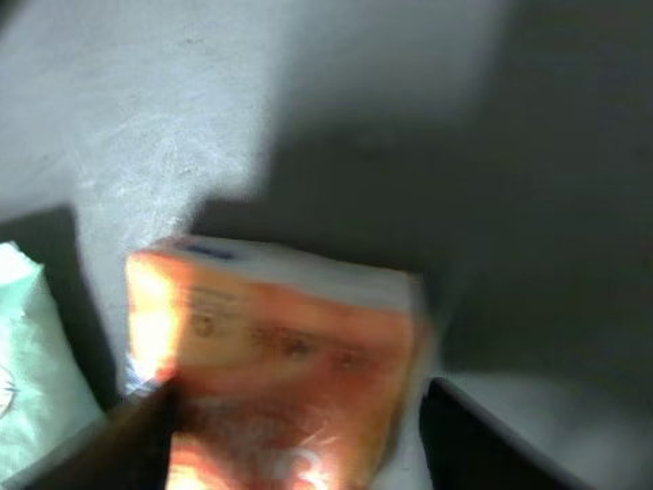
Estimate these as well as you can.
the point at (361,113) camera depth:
3.5 inches
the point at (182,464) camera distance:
3.2 inches
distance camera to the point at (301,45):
3.3 inches
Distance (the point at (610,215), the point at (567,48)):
1.4 inches
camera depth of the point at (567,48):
3.3 inches
